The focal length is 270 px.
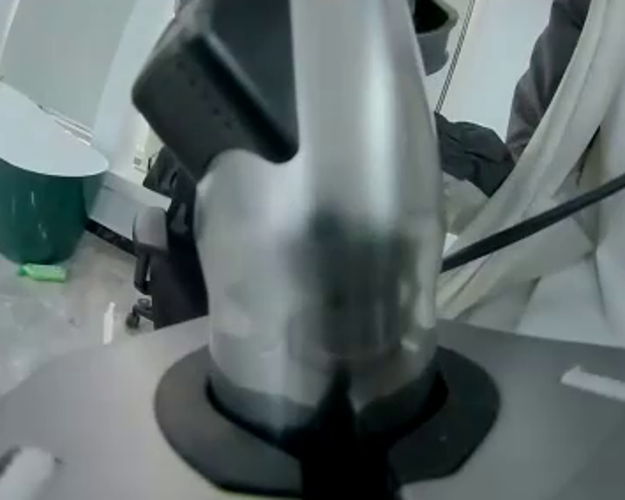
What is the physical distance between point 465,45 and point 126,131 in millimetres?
2090

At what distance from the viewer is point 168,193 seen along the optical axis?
4.182ft

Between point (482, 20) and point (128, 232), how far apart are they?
100.11 inches

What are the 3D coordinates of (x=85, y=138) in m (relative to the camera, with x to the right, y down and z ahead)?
(-1.488, -0.617, 1.310)

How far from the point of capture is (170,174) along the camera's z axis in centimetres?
122.0

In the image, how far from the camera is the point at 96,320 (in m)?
0.978

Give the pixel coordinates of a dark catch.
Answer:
[219, 75]

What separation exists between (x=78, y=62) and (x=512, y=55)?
2947 millimetres

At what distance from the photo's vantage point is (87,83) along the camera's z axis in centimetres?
120.2

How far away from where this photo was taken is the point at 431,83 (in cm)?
125.7

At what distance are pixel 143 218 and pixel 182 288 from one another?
23.2 cm

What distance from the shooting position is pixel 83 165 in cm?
97.3

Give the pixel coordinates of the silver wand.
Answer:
(316,165)

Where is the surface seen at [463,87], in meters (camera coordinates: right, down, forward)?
(0.934, -0.928, 1.263)

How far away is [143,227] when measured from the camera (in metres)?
0.593

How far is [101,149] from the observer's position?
1.215m
